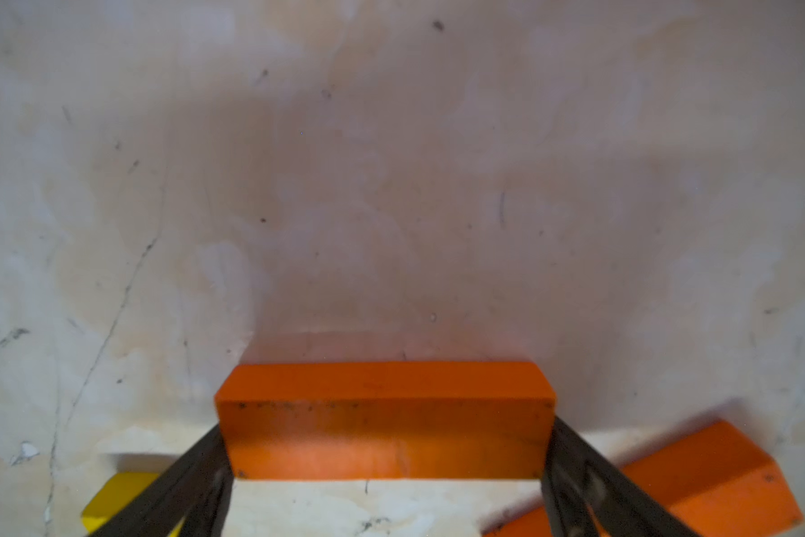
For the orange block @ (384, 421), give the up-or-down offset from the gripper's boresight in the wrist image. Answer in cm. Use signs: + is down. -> -2.0
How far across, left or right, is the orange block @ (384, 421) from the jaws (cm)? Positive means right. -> 0.1
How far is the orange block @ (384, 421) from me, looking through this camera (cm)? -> 7.8
